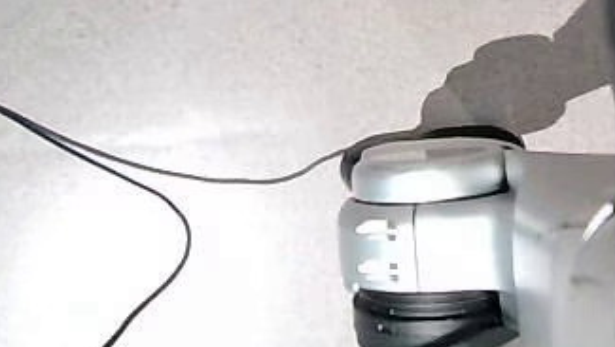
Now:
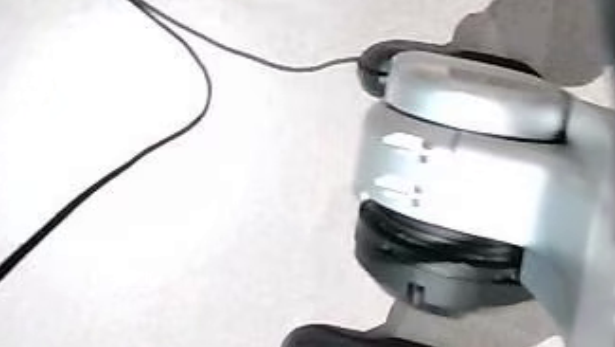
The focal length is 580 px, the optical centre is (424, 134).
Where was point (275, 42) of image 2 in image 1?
[259, 164]
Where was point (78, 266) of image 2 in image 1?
out of view
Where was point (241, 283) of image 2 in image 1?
out of view
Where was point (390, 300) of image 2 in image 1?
out of view
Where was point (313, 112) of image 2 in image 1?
[310, 226]
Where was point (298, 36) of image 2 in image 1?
[279, 159]
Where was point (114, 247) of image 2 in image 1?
out of view
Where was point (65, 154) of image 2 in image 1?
[81, 333]
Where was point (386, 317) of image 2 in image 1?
out of view
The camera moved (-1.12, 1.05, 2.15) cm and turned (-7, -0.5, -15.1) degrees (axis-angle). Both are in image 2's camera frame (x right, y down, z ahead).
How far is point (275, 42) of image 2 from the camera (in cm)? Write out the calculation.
Match in image 1: (259, 164)
Lens distortion: small
Without the rotation = (259, 164) rotated by (7, 0.5, 15.1) degrees = (271, 50)
Parallax in y = 50 - 42 = 8 px, too small to triangulate
Depth by eye ≈ 58.9 cm
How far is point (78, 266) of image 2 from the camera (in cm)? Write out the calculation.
Match in image 1: out of view, so can't triangulate
Depth by eye ≈ 56.7 cm
